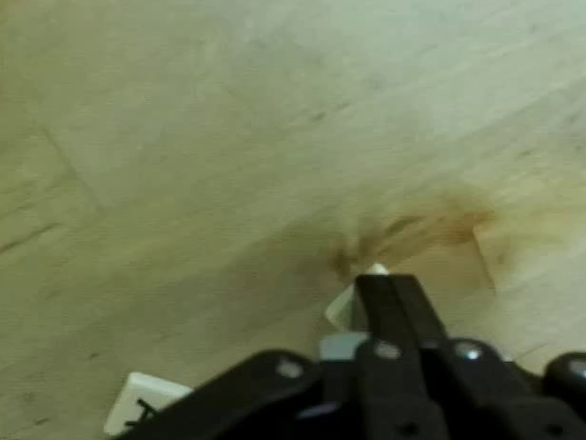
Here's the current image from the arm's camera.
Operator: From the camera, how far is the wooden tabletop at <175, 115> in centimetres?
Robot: 14.6
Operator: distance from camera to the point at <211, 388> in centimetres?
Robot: 11.4
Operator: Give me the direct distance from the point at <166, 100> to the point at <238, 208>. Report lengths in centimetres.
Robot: 3.0
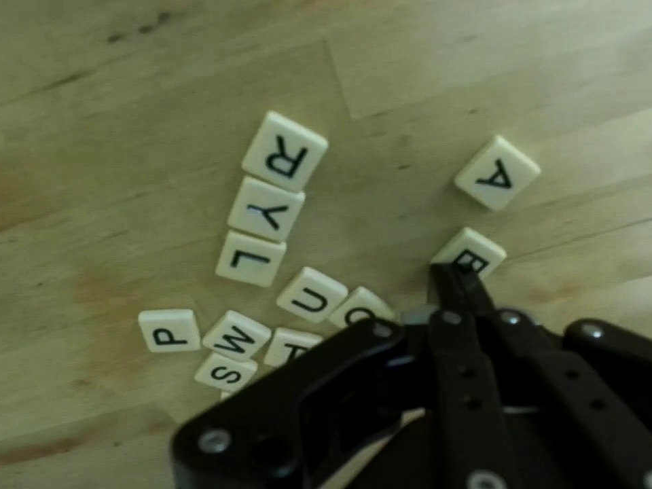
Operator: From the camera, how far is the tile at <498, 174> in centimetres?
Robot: 14.7
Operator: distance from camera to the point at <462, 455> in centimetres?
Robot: 7.2
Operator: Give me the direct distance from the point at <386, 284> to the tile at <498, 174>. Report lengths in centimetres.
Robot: 5.5
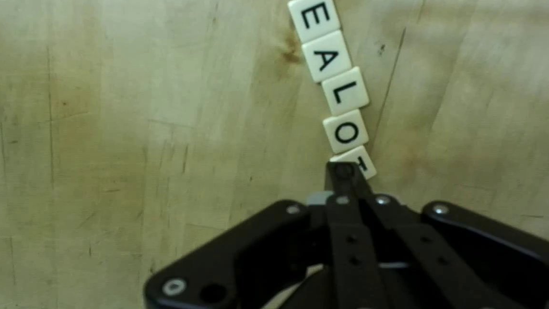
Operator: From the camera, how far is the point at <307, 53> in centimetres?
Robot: 16.0
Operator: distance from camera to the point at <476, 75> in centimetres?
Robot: 16.8
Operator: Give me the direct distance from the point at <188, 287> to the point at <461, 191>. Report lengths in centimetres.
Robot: 16.1
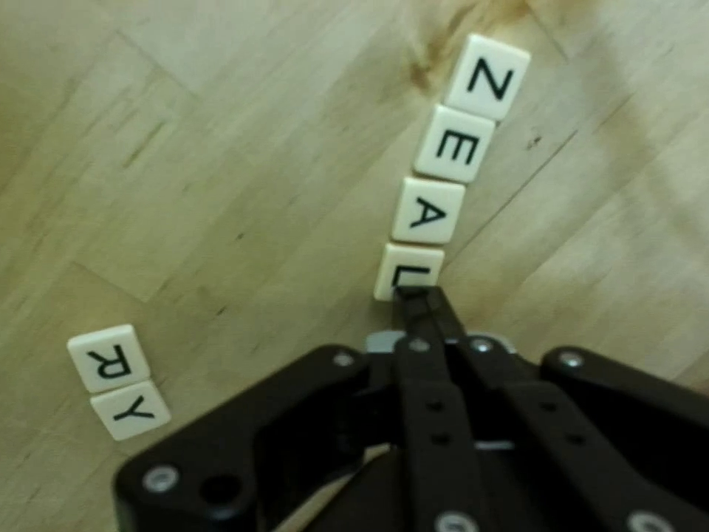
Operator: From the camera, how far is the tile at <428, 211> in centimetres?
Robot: 16.1
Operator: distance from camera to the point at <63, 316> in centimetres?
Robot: 14.8
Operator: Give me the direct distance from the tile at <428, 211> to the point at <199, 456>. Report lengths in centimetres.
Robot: 9.9
